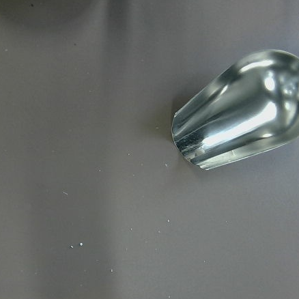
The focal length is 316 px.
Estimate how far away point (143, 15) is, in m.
0.352
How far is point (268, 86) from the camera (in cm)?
32.2
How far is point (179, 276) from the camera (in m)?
0.356
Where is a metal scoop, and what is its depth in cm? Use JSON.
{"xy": [245, 109], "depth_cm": 32.6}
